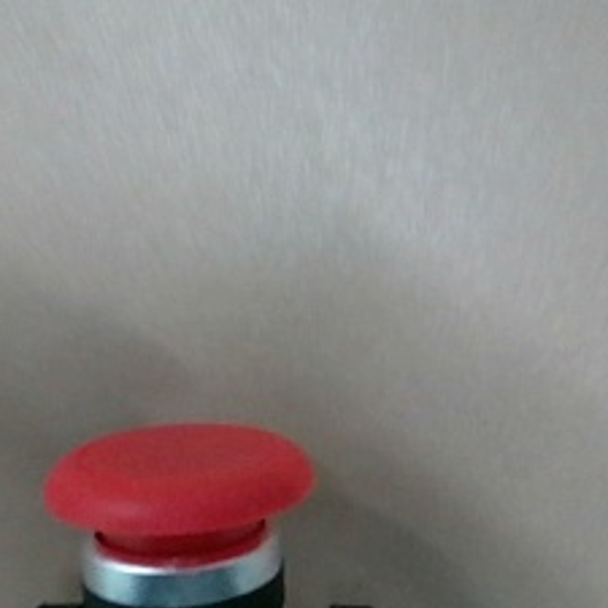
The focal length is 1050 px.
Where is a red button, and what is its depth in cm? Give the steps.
Location: (179, 493)
Endpoints: (44, 490), (312, 490)
Apparent span = 312 - 44 = 268 px
Physical span ~ 3.6 cm
Distance = focal length * physical span / apparent span = 1050 * 3.6 / 268 = 14.1 cm
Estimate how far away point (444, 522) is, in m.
0.183
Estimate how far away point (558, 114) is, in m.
0.180
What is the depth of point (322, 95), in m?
0.180
